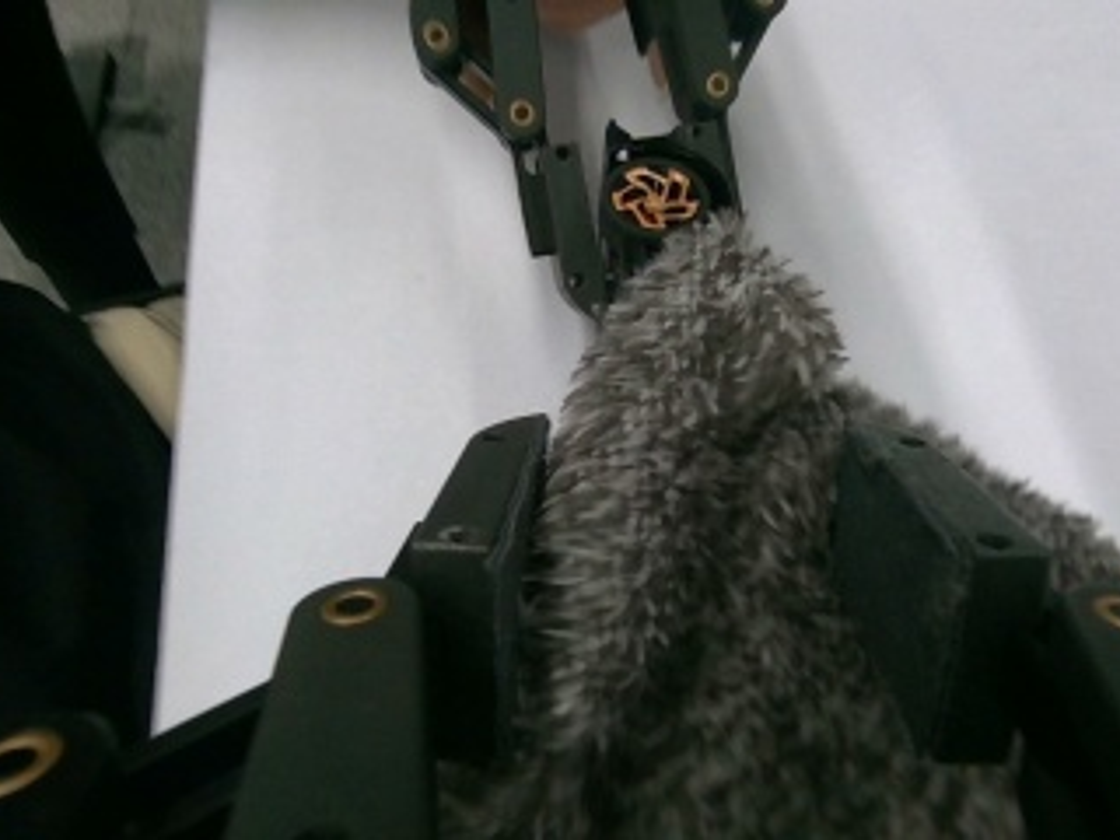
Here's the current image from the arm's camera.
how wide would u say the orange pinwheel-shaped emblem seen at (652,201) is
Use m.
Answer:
0.017 meters.
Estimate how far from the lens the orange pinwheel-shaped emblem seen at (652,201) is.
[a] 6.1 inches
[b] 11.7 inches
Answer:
a
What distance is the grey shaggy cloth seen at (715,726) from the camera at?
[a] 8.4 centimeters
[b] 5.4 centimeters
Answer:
a
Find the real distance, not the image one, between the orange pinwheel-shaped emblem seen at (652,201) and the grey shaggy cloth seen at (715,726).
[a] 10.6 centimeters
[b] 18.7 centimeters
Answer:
a
